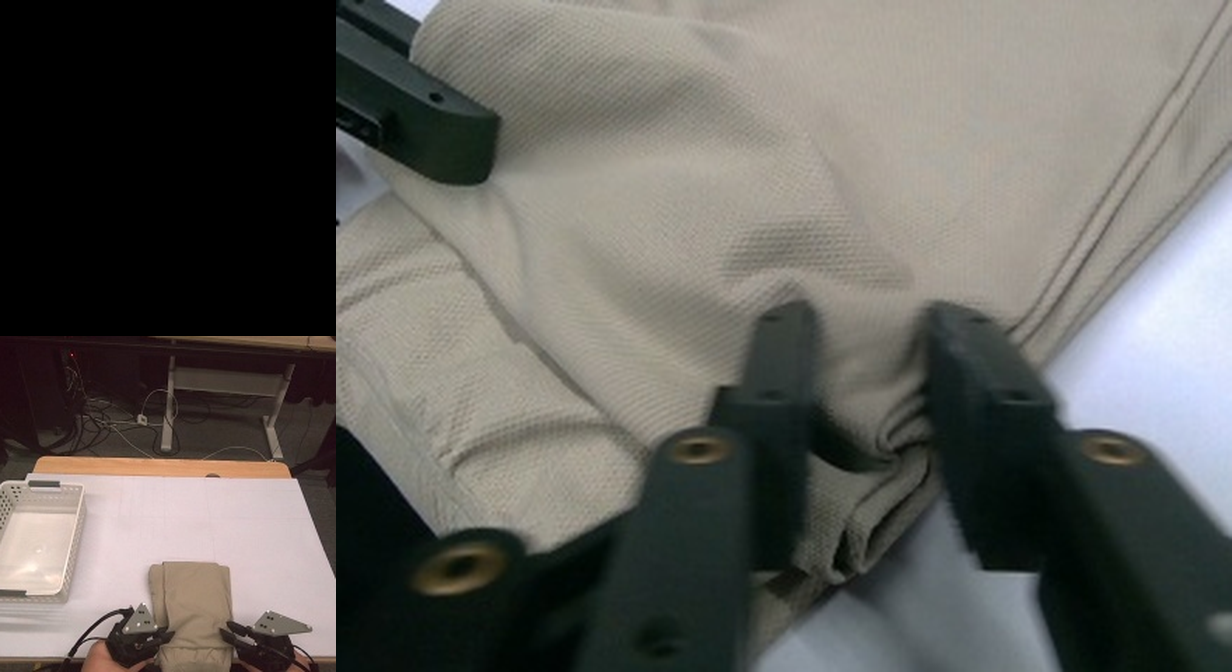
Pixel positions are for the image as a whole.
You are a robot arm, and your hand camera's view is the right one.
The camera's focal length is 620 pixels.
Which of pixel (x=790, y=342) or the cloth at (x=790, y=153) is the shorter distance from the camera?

Pixel (x=790, y=342).

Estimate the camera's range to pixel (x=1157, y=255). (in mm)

118 millimetres.

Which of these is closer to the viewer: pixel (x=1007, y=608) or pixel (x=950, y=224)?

Pixel (x=1007, y=608).

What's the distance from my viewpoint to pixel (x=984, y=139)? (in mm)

141 millimetres.

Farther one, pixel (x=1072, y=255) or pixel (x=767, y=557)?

Pixel (x=1072, y=255).

